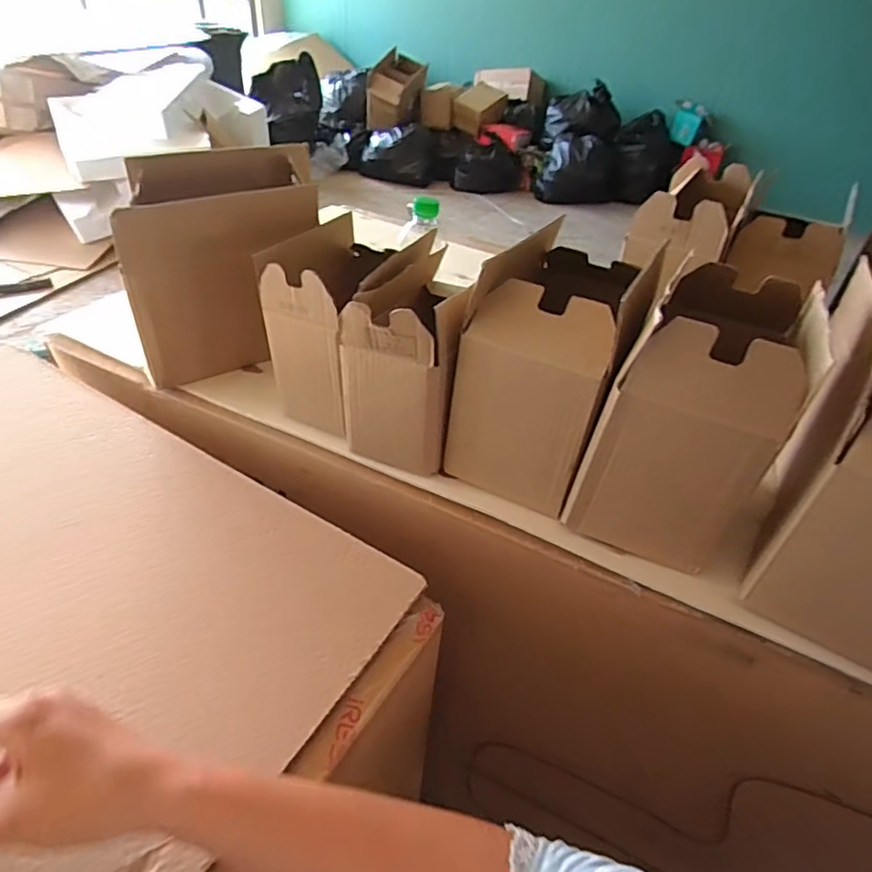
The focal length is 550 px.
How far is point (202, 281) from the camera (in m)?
0.62
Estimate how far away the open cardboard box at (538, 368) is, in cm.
56.7
